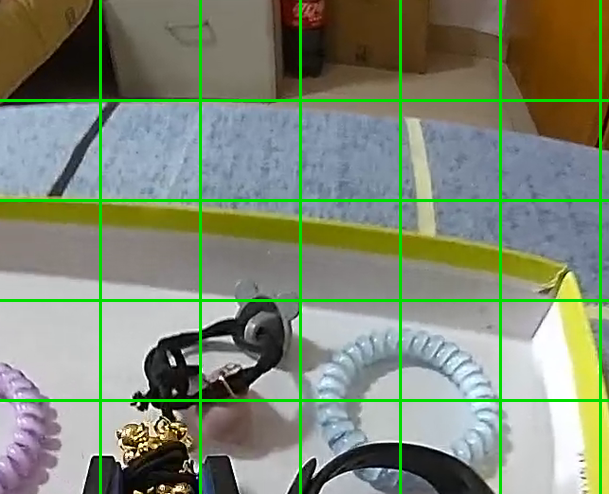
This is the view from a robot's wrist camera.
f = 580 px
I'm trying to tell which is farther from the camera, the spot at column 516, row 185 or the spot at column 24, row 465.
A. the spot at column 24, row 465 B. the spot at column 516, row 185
B. the spot at column 516, row 185
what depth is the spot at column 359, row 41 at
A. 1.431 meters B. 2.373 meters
A. 1.431 meters
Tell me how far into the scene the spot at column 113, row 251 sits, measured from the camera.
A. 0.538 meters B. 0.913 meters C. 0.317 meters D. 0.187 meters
D. 0.187 meters
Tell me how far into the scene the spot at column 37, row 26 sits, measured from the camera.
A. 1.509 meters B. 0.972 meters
B. 0.972 meters
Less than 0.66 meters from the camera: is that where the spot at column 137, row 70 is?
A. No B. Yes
A. No
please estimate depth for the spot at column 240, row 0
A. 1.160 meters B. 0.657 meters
A. 1.160 meters
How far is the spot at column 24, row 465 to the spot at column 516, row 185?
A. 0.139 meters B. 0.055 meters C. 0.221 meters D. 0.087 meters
C. 0.221 meters
